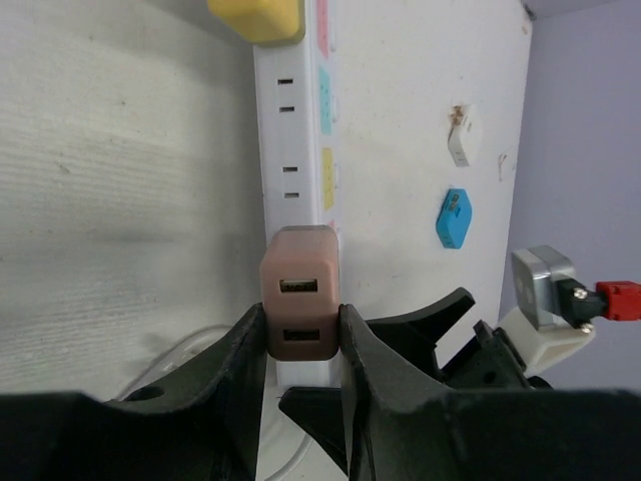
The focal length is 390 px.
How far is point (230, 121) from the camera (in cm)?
22.6
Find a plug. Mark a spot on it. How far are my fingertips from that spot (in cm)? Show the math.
Where the fingertips would meet: at (305, 308), depth ~ 14.8 cm
Plug: at (300, 301), depth ~ 12.8 cm
Forward = object depth - fingertip depth = 12.8 - 14.8 = -2.0 cm
Right of the fingertips ~ 0.0 cm
Down from the fingertips ~ -0.6 cm
Total distance = sqrt(forward**2 + right**2 + down**2) = sqrt((-2.0)**2 + 0.0**2 + (-0.6)**2) = 2.1 cm
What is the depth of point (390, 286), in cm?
38.9
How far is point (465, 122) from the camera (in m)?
0.456
